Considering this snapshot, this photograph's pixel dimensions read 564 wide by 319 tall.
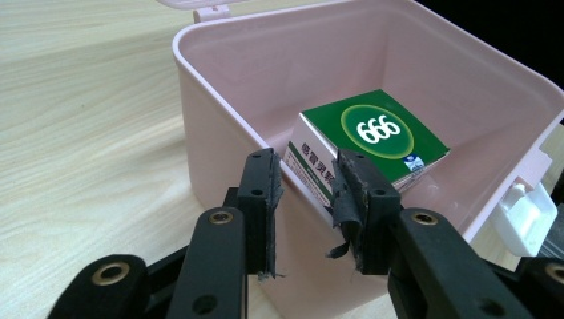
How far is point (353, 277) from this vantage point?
97 mm

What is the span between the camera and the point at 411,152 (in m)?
0.20

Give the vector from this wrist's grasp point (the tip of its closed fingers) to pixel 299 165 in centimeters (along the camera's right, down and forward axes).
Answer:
(0.3, 0.2, 10.4)

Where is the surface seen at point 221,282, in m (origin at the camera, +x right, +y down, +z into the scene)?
(-0.011, 0.022, 0.052)

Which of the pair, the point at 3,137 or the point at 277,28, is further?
the point at 3,137

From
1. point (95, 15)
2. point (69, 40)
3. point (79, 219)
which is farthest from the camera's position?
point (95, 15)

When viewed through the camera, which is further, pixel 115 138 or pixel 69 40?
pixel 69 40

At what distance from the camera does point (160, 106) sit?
28.3 cm

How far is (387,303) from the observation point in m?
0.21

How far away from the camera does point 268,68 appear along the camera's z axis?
0.22 m

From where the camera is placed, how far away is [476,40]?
0.22 metres

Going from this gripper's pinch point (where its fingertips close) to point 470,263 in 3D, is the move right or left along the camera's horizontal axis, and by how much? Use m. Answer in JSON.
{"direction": "right", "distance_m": 0.027}

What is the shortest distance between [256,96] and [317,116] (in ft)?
0.19

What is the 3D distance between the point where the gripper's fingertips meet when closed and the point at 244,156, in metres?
0.03

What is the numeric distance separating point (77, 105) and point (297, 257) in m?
0.25

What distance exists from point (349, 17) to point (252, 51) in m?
0.10

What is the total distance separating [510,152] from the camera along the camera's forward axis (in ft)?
0.73

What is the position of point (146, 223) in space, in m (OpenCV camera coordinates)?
(-0.098, 0.047, 0.209)

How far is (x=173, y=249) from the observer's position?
0.664 ft

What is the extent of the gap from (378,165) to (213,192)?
0.11 meters

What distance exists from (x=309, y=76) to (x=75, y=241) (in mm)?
215

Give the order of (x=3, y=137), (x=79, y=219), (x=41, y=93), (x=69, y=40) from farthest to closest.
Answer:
1. (x=69, y=40)
2. (x=41, y=93)
3. (x=3, y=137)
4. (x=79, y=219)

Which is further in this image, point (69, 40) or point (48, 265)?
point (69, 40)

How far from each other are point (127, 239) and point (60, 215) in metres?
0.05

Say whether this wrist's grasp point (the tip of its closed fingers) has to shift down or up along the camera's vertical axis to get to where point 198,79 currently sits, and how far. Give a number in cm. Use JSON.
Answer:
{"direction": "up", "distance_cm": 3.8}

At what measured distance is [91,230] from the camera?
199mm

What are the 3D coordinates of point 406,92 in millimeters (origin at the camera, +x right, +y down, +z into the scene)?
(119, -65, 277)
